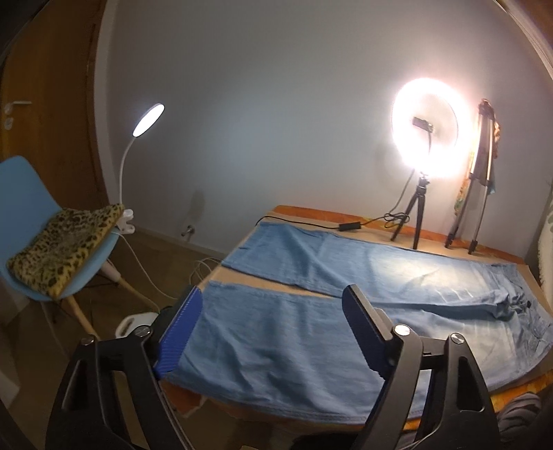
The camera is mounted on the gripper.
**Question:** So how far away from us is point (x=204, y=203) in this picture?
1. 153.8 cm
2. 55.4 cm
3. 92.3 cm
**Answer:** 3. 92.3 cm

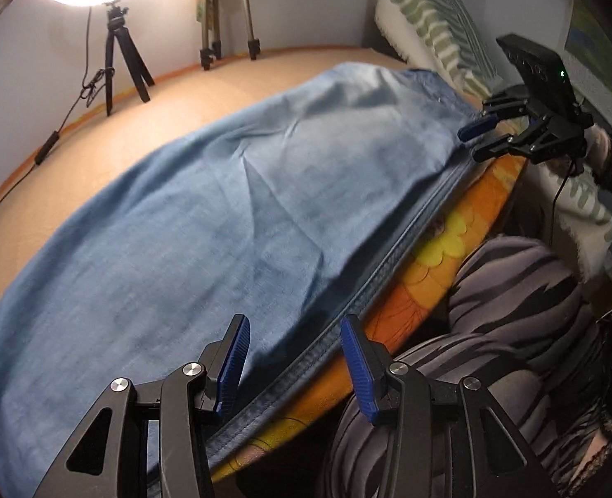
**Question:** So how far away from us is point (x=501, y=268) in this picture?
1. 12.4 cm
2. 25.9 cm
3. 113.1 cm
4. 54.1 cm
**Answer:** 1. 12.4 cm

